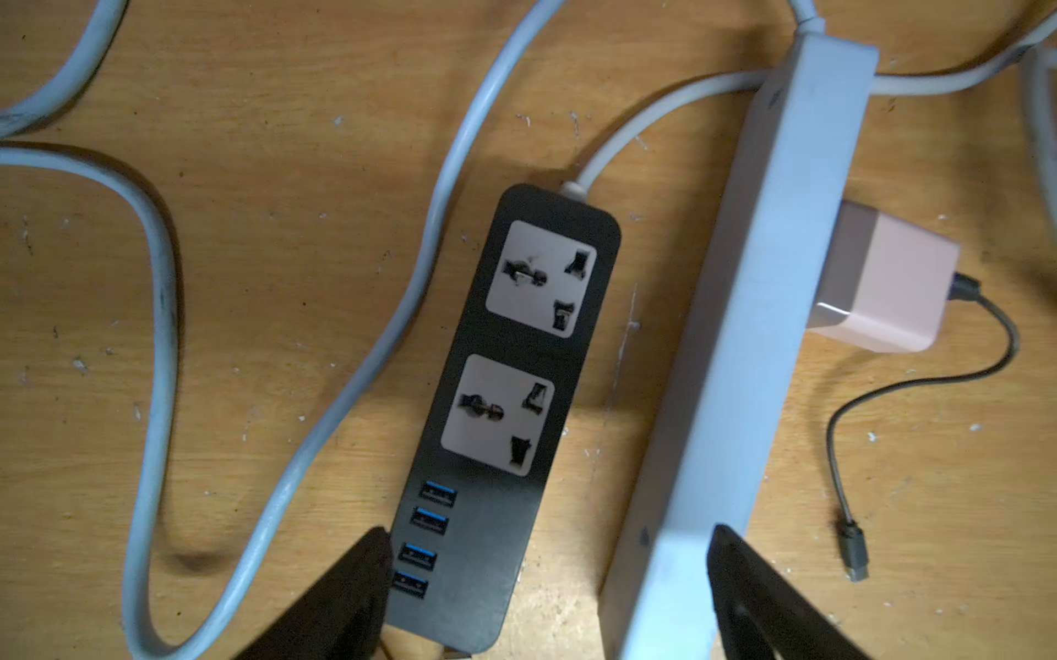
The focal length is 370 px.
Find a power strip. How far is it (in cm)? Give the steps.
Pixel: (471, 498)
Endpoints: (434, 399), (560, 438)
Span in pixels = √((560 − 434)² + (438 − 399)²) = 132 px
Real span ≈ 4.8 cm
Depth = focal length × real span ÷ span in pixels = 370 × 4.8 ÷ 132 = 13.5 cm
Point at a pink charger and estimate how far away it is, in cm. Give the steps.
Pixel: (889, 267)
Endpoints: (824, 265), (946, 300)
Span in pixels = √((946 − 824)² + (300 − 265)²) = 127 px
Real span ≈ 4.3 cm
Depth = focal length × real span ÷ span in pixels = 370 × 4.3 ÷ 127 = 12.5 cm
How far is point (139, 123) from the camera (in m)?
0.168
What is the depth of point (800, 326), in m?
0.124
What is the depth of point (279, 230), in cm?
16.7
